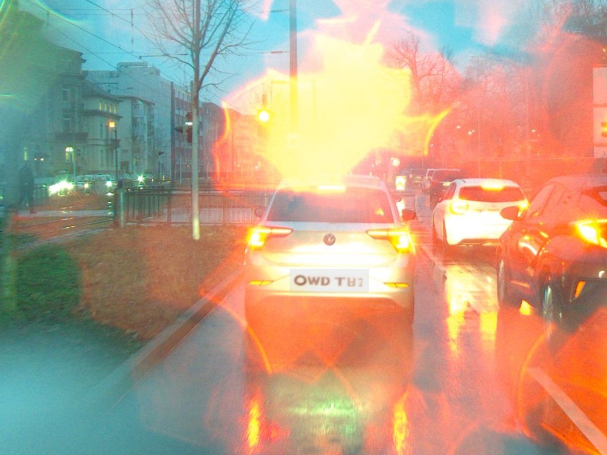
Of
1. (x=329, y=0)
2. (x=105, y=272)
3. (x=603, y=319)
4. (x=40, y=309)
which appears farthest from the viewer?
(x=329, y=0)

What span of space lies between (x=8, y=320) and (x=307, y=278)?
8.63ft

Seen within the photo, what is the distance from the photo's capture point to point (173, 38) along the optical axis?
17916mm

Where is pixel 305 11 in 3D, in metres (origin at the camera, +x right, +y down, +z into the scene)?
(0.06, -7.76, 34.78)

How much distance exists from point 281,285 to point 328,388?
1.01m

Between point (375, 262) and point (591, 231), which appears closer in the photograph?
point (591, 231)

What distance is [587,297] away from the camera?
7.28 metres

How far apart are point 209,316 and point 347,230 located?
1531 mm

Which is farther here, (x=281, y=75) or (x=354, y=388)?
(x=281, y=75)

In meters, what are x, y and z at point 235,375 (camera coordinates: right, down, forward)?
(-0.63, 1.31, 8.80)

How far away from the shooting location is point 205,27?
715 inches

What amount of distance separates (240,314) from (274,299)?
1.13 ft

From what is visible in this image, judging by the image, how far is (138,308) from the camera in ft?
32.4

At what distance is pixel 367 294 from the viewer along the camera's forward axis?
8.80 metres

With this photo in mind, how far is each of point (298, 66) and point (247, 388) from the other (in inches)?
1079

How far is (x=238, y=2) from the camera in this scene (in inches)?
718

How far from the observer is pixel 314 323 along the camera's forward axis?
8783 mm

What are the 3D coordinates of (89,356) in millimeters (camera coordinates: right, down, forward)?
(-1635, 939, 7366)

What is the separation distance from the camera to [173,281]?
40.1 feet

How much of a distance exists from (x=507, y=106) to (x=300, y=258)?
31.1 ft

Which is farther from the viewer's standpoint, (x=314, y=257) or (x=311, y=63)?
(x=311, y=63)

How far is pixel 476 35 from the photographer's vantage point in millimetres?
17016

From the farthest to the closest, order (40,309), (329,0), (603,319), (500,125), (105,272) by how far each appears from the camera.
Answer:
(329,0) → (500,125) → (105,272) → (40,309) → (603,319)
